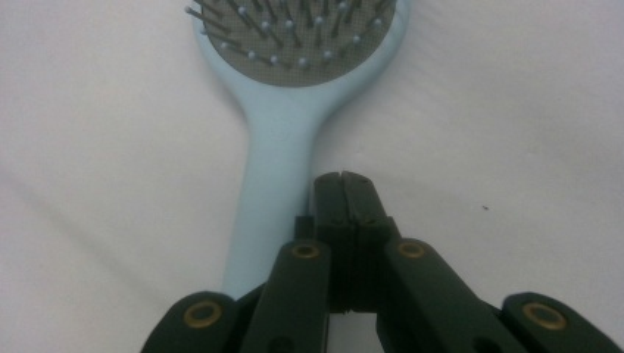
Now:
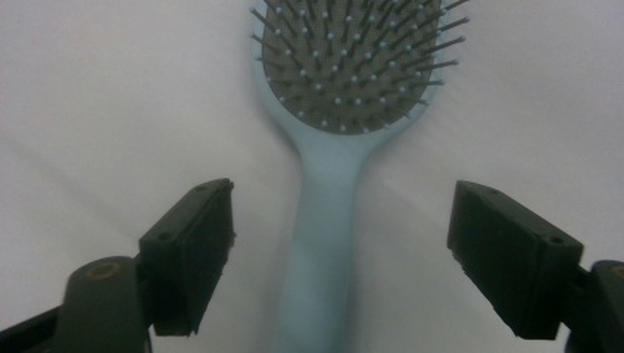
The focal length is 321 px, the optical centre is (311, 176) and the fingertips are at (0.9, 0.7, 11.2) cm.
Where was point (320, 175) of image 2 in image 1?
[265, 136]
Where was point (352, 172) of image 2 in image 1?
[304, 131]
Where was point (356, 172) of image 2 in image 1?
[310, 132]
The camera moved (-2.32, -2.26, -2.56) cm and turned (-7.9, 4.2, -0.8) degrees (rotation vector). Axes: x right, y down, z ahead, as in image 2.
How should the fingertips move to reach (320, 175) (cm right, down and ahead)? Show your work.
In image 1: (265, 136)
Lens distortion: small
Without the rotation = (265, 136) rotated by (7.9, -4.2, 0.8) degrees = (240, 88)
Parallax in y = 88 - 175 = -87 px
Pixels from centre = 88 - 176 = -88 px
Depth = (focal length × move down - pixels from centre × move ahead) / parallax = (321 × (-2.26) - (-88) × (-2.56)) / (-87) = (-725.46 - 225.28) / (-87) = -950.74 / (-87) = 10.9 cm
Right of the camera = (x - centre x) × depth / focal length = (320 - 311) × 10.9 / 321 = 0.3 cm
Down from the camera = (y - centre y) × depth / focal length = (175 - 176) × 10.9 / 321 = 0.0 cm
From the fingertips = (right, down, depth) - fingertips = (0.3, 0.0, 10.9) - (0.9, 0.7, 11.2) = (-0.6, -0.7, -0.3) cm
If I closed now, would that point be between the fingertips? yes
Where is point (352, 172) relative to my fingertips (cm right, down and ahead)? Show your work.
In image 1: (304, 131)
Lens distortion: small
Without the rotation = (304, 131) rotated by (7.9, -4.2, 0.8) degrees = (281, 84)
Parallax in y = 84 - 172 = -88 px
Pixels from centre = 84 - 176 = -92 px
Depth = (focal length × move down - pixels from centre × move ahead) / parallax = (321 × (-2.26) - (-92) × (-2.56)) / (-88) = (-725.46 - 235.52) / (-88) = -960.98 / (-88) = 10.9 cm
Right of the camera = (x - centre x) × depth / focal length = (352 - 311) × 10.9 / 321 = 1.4 cm
Down from the camera = (y - centre y) × depth / focal length = (172 - 176) × 10.9 / 321 = -0.1 cm
From the fingertips = (right, down, depth) - fingertips = (1.4, -0.1, 10.9) - (0.9, 0.7, 11.2) = (0.5, -0.8, -0.3) cm
If I closed now, would that point be between the fingertips? yes
